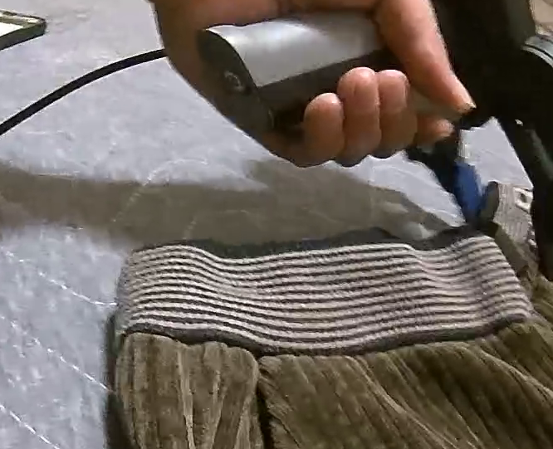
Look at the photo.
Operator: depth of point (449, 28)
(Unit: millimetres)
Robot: Roughly 282 millimetres from the viewpoint.
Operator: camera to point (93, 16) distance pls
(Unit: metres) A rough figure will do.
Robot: The camera is 0.57 metres from point (93, 16).
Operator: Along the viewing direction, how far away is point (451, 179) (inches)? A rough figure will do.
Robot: I'd say 15 inches.
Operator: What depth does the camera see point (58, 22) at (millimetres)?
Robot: The camera is 535 millimetres from point (58, 22).
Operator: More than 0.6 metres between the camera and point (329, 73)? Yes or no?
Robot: No.
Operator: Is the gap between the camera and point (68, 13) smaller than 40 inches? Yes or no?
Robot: Yes.
